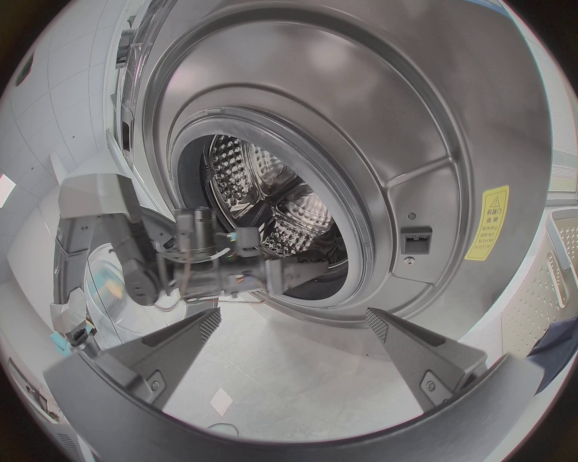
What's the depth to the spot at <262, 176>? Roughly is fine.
about 52 centimeters
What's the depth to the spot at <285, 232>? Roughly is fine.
about 54 centimeters
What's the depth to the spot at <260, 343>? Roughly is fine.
about 53 centimeters
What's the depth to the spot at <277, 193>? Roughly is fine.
about 53 centimeters
